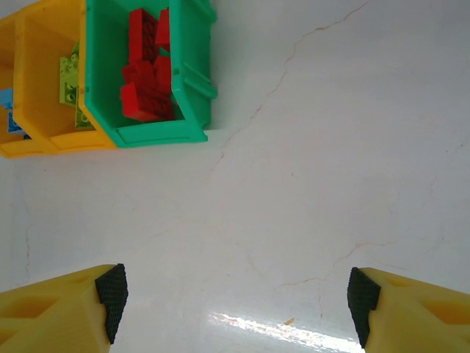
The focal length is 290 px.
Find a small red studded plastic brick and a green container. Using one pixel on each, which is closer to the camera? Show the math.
Small red studded plastic brick: pixel (142, 25), depth ≈ 33.5 cm
Green container: pixel (192, 16), depth ≈ 28.5 cm
Depths: 28.5 < 33.5
Closer to the camera: green container
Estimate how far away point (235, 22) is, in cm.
32.1
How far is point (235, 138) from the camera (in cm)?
31.6
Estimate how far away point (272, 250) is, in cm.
29.4
